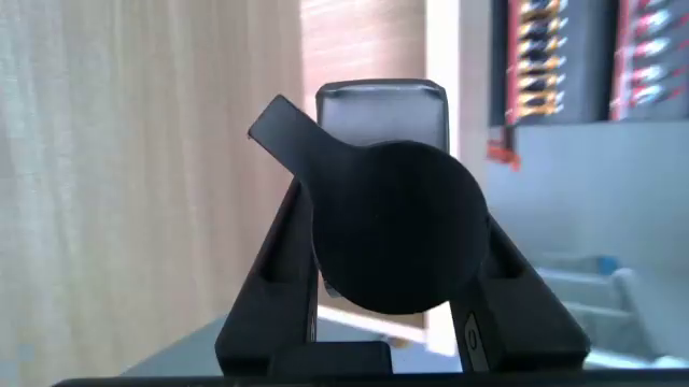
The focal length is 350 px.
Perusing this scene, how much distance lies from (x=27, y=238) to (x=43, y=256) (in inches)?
0.72

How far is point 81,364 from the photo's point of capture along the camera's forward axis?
299 mm

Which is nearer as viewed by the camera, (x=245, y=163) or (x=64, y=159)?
(x=64, y=159)

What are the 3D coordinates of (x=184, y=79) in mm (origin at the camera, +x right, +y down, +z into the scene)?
(-165, -117, 363)

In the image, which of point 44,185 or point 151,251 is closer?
point 44,185

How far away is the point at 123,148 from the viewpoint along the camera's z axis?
0.314 m

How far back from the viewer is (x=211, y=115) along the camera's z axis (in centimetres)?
39.5

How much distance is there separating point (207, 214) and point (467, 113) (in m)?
0.297

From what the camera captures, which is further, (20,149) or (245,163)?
(245,163)

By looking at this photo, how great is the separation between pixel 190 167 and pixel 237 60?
14.5 centimetres

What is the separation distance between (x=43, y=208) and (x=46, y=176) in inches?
0.95

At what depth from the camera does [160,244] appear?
1.156 ft

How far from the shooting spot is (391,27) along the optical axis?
462mm

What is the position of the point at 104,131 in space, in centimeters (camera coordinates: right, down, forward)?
(-20.5, -5.1, 30.0)

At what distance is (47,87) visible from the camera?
0.264 m

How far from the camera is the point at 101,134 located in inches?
11.73

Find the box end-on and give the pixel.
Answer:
[383, 105]

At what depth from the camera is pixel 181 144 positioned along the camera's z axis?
0.364 metres
